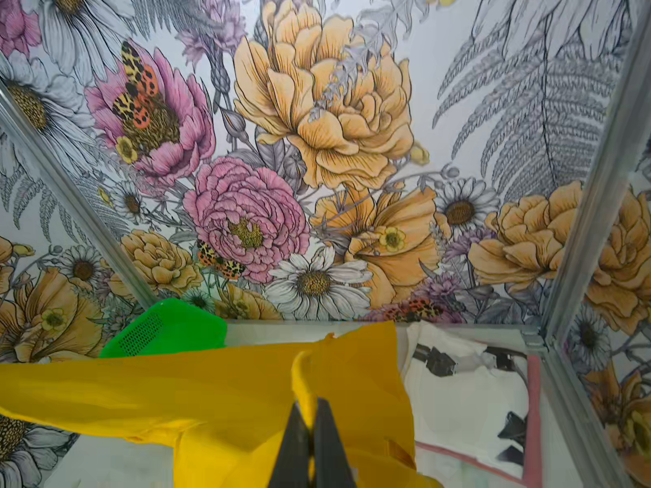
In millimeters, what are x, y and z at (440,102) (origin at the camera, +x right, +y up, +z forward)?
(193, 223, 486)

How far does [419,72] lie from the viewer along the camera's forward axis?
1.541ft

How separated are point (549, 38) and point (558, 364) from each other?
58.0 cm

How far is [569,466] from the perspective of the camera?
1.503 ft

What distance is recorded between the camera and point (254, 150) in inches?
23.54

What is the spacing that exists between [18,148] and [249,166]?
0.60 m

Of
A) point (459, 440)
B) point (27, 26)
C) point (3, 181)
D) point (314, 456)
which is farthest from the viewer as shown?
point (3, 181)

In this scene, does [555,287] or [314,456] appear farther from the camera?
[555,287]

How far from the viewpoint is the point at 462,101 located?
0.48 m

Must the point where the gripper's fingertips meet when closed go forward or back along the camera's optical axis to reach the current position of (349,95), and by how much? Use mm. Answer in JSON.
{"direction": "forward", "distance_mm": 416}

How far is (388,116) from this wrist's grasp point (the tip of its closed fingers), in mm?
514

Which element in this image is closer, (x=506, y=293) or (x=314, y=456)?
(x=314, y=456)

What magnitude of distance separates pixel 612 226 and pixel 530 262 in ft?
0.46

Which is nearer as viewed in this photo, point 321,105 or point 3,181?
point 321,105

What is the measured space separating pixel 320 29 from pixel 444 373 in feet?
2.10

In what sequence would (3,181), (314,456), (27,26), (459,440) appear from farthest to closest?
(3,181)
(27,26)
(459,440)
(314,456)

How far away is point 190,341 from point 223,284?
20.8 centimetres

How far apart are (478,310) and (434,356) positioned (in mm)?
195

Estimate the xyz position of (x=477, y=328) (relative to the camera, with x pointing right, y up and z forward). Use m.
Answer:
(0.380, -0.203, 0.703)

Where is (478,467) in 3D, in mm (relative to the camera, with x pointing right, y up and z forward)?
(267, -367, 477)

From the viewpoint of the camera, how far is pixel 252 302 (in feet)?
2.88

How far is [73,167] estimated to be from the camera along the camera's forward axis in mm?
711

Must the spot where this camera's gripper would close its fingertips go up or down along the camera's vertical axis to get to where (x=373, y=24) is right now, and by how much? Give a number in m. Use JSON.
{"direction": "up", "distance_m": 0.374}

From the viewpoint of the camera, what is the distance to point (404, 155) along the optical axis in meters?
0.54

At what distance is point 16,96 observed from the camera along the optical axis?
2.058ft

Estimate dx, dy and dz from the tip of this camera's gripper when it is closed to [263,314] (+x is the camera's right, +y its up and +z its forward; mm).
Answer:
(-206, -170, 804)

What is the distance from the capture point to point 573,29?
16.20 inches
